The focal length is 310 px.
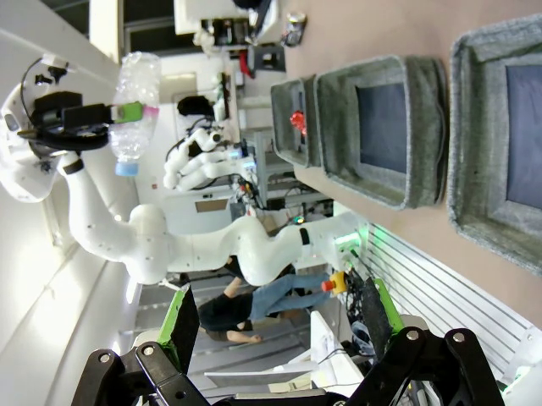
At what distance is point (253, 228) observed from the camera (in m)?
0.917

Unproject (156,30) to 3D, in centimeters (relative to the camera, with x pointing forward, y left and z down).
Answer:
(540.7, 236.3, -374.2)

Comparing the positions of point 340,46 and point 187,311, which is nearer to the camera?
point 187,311

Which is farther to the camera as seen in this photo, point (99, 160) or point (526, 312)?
point (99, 160)

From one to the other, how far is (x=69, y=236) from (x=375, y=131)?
3.005 meters

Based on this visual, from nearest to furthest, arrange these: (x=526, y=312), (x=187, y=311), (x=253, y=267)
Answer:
(x=187, y=311), (x=526, y=312), (x=253, y=267)

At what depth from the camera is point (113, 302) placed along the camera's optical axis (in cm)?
361.0

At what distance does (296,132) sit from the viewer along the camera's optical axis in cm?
95.3

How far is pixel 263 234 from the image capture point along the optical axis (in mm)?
919

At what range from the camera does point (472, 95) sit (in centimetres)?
28.1

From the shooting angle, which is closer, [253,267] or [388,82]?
[388,82]

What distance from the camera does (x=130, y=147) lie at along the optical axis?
0.377 metres

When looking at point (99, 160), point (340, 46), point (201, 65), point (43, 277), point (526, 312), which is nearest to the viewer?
point (526, 312)

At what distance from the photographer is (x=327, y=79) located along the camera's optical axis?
58.1 cm

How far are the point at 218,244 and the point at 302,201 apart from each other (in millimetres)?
1766

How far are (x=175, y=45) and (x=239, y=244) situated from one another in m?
6.214

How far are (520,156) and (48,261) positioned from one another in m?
2.897

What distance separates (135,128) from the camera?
0.367m

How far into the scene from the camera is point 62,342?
2058 millimetres

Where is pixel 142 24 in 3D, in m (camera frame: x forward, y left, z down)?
(5.263, 2.647, -3.885)

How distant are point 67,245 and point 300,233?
8.570 ft

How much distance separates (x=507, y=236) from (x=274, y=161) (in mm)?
2138

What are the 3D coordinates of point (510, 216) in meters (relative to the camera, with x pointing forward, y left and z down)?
(0.285, -0.281, 0.007)
